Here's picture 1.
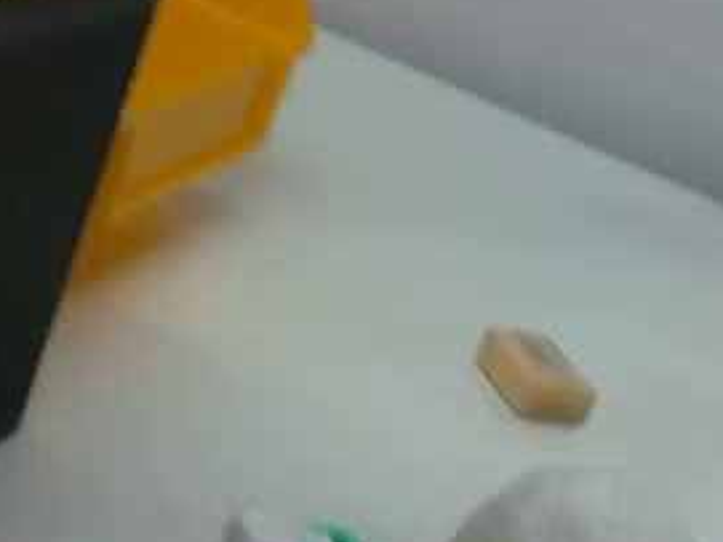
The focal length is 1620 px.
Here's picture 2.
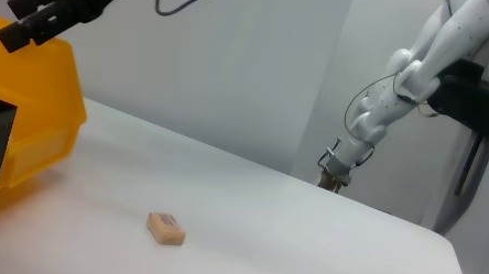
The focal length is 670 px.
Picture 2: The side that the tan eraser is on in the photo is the left.
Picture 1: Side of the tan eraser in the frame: right.
